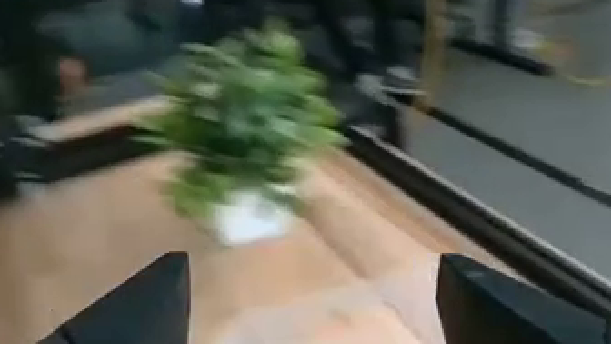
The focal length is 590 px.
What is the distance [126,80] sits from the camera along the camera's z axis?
356.7cm

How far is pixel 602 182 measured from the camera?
7.326 ft

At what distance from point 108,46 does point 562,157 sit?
2572mm

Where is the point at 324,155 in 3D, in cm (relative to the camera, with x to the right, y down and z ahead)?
(1.9, -1.7, 62.4)

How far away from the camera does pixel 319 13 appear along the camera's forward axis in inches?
126.05

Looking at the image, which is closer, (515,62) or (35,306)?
(35,306)

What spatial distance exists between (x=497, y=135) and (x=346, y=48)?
107.7cm

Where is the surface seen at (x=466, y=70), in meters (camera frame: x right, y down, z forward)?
(0.906, -0.578, 3.415)

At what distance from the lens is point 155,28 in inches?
141.35

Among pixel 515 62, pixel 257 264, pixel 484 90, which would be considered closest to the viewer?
pixel 257 264

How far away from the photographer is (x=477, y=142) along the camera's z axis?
2596 millimetres

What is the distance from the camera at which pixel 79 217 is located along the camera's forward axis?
0.558m

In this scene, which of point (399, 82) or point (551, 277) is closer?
point (551, 277)

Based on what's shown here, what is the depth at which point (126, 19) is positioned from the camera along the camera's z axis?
349.5cm

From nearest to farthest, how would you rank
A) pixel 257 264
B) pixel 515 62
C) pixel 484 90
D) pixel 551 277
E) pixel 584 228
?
pixel 551 277, pixel 257 264, pixel 584 228, pixel 484 90, pixel 515 62

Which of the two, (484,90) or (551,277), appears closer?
(551,277)

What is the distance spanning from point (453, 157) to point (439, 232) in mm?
2067

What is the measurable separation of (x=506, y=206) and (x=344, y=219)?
5.740 feet

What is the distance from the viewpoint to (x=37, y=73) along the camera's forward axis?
1.087 metres

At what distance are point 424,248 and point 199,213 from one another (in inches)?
6.98

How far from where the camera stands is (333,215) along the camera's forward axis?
522 millimetres

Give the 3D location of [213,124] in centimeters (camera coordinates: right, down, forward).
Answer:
(-6.8, -3.5, 43.3)

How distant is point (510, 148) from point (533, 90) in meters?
0.698
